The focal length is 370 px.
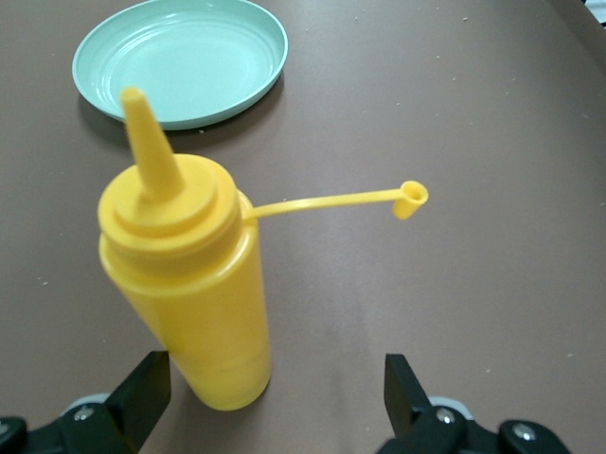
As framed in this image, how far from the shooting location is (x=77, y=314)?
0.238 m

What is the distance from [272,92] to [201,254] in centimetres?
29.0

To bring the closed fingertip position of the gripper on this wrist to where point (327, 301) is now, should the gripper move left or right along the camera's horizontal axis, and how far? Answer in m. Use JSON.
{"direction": "right", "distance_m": 0.025}

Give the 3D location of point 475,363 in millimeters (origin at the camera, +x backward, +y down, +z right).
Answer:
(-221, 82, 104)

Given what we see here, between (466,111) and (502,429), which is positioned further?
(466,111)

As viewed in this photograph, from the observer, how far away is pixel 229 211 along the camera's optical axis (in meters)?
0.096

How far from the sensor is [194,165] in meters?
0.098

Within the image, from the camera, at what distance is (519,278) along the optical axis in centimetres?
25.0

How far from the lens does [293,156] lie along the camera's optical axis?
307 millimetres

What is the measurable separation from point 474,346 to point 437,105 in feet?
0.727

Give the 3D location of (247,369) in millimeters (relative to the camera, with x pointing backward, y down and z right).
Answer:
(-165, 64, -26)

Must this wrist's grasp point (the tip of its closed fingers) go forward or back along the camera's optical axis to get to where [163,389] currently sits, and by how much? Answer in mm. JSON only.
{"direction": "back", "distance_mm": 22}

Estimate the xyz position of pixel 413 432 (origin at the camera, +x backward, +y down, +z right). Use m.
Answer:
(-0.096, 0.054, 0.029)

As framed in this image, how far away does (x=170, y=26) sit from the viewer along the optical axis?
39.2 cm

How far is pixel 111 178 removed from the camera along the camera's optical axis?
296mm

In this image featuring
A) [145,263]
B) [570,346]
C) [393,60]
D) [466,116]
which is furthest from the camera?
[393,60]

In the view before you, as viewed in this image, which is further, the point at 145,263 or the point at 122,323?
the point at 122,323

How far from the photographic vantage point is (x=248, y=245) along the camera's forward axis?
0.106 meters

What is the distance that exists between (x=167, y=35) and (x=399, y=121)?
26.3 cm

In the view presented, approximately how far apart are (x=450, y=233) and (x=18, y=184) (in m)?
0.341

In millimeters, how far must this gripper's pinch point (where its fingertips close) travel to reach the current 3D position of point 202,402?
78

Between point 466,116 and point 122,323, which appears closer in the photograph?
point 122,323

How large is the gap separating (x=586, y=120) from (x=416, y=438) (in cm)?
36.4

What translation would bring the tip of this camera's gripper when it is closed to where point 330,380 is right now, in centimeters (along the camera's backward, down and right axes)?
(-5.3, 3.1, 2.6)

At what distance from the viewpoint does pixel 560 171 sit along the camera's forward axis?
300mm

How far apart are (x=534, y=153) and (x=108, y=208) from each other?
1.090ft

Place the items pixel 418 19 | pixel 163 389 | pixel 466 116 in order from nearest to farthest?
1. pixel 163 389
2. pixel 466 116
3. pixel 418 19
